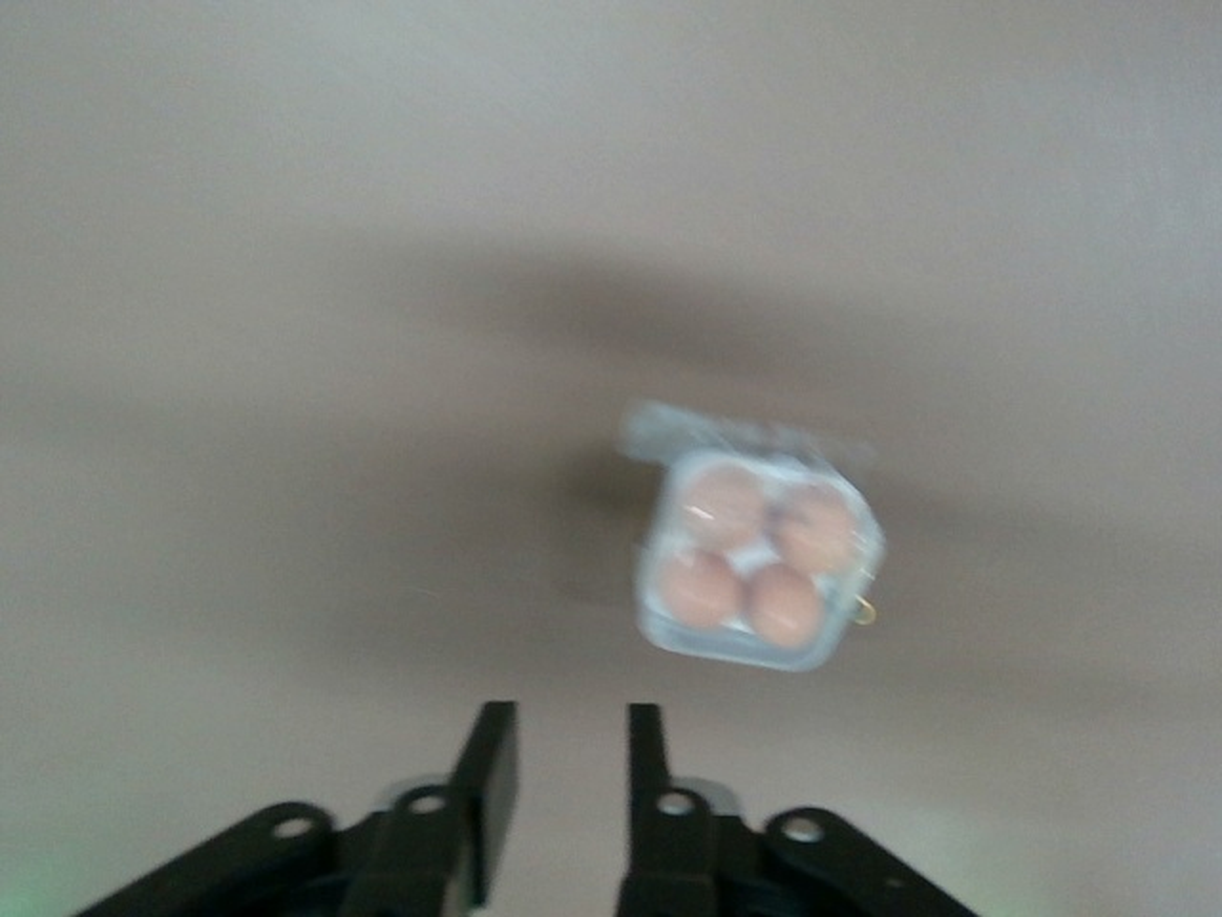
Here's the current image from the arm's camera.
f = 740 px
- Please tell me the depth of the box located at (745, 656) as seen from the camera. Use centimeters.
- Depth: 39.4 centimeters.
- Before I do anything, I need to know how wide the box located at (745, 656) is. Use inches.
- About 4.5 inches.
